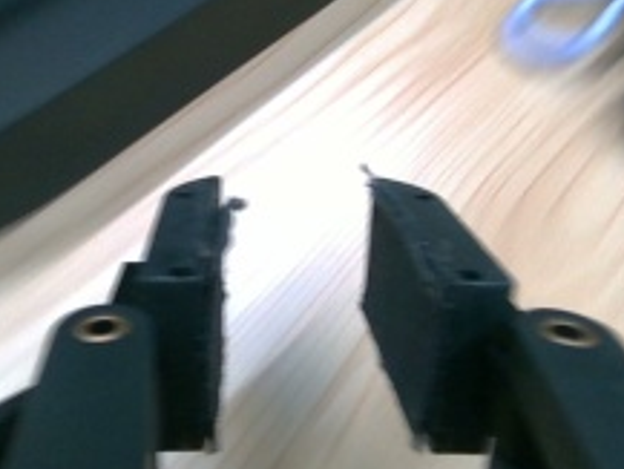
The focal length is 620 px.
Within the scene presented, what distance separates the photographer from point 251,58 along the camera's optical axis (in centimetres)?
17.4

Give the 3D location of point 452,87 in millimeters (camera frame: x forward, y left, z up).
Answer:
(173, -38, 40)

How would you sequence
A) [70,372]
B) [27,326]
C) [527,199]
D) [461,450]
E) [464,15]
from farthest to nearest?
[464,15] → [527,199] → [27,326] → [461,450] → [70,372]

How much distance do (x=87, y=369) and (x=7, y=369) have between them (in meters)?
0.07

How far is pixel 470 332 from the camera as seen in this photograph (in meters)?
0.08

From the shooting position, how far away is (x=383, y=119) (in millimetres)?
165

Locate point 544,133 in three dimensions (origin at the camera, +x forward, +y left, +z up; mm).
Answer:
(166, -59, 26)

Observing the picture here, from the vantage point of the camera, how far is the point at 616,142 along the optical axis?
16.5cm

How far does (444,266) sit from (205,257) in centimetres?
2.9

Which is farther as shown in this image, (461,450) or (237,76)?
(237,76)

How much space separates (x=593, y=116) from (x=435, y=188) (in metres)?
0.05

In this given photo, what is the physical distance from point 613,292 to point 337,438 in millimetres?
68

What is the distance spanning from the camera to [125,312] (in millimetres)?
70

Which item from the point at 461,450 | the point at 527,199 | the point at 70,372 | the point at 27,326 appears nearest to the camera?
the point at 70,372

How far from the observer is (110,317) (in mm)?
69

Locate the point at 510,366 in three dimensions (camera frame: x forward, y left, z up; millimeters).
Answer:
(74, -22, -15)

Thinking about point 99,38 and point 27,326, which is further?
point 99,38

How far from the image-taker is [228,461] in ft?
0.39

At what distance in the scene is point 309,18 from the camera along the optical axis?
0.605 ft

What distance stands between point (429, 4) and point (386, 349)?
0.13 meters

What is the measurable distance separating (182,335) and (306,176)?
0.277ft

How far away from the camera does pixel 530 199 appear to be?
154 millimetres

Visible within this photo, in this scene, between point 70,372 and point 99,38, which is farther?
point 99,38
